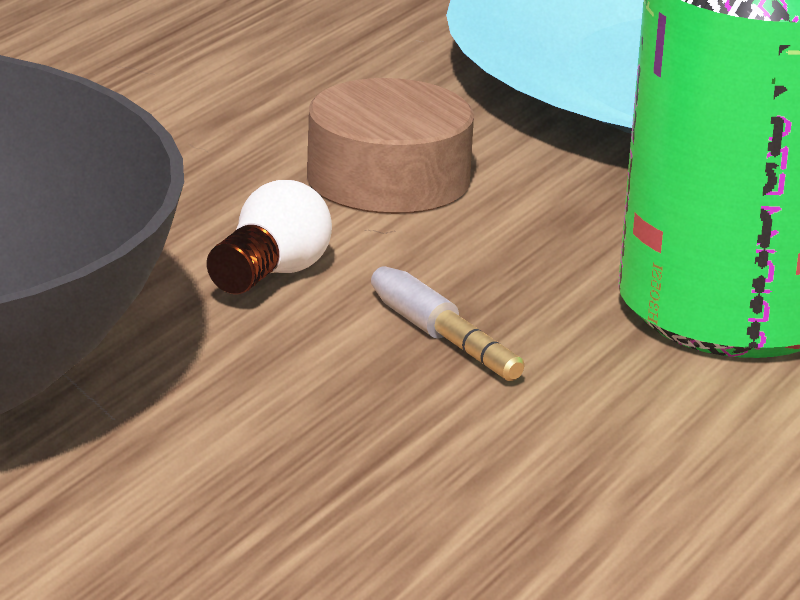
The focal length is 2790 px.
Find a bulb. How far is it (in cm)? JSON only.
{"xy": [272, 236], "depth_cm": 69.5}
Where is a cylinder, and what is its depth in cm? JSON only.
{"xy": [389, 145], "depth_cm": 73.9}
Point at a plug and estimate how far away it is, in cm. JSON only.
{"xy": [443, 320], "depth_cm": 67.9}
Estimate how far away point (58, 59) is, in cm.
83.6
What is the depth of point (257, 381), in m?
0.662
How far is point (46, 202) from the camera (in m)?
0.686
